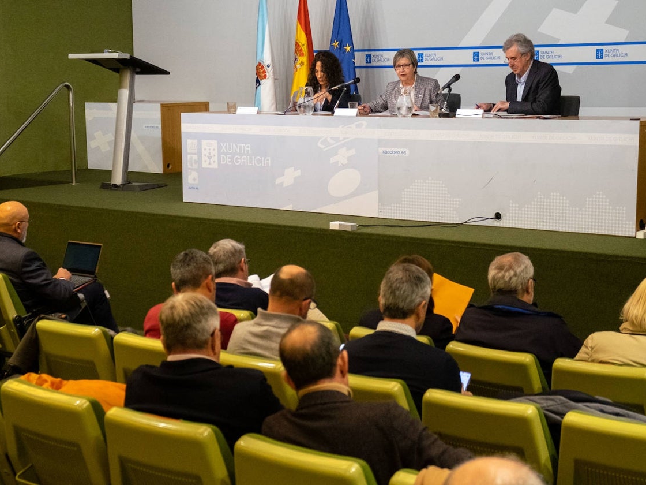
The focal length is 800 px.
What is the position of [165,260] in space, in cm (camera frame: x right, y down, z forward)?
(-111, 12, 564)

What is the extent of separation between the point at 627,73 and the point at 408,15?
216cm

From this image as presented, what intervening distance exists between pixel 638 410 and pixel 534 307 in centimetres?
64

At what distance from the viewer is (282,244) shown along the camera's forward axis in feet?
16.8

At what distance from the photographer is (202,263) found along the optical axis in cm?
329

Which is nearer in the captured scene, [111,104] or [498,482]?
[498,482]

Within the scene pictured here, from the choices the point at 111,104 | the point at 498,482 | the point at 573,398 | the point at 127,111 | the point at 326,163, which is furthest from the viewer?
the point at 111,104

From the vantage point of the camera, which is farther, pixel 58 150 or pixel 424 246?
pixel 58 150

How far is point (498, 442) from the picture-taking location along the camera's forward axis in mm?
2130

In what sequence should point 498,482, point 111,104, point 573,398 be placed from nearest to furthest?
point 498,482 < point 573,398 < point 111,104

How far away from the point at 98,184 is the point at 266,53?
2.14 metres

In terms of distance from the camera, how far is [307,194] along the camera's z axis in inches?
215

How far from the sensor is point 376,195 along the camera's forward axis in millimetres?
5230

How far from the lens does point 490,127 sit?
475 centimetres

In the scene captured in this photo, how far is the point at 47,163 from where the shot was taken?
8.79 m

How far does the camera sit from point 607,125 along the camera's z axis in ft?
14.4

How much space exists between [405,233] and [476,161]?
624mm

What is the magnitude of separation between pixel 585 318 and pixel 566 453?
2356mm

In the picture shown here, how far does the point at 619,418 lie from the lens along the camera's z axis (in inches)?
81.7

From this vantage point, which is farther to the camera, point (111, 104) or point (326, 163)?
point (111, 104)

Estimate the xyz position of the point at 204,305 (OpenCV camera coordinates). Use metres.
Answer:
(-0.35, 0.19, 2.36)

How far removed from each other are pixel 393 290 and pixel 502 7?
17.2 ft

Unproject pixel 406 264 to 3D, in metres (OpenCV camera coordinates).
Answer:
(0.30, 0.08, 2.86)
